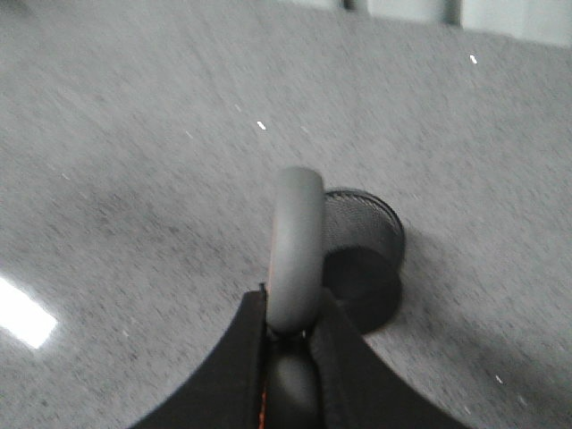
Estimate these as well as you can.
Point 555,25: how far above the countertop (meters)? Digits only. 0.018
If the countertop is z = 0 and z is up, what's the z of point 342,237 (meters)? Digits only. 0.032
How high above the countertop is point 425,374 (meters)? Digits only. 0.000
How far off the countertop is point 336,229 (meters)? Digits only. 0.048
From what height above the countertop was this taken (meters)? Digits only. 0.364
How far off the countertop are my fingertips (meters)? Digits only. 0.250
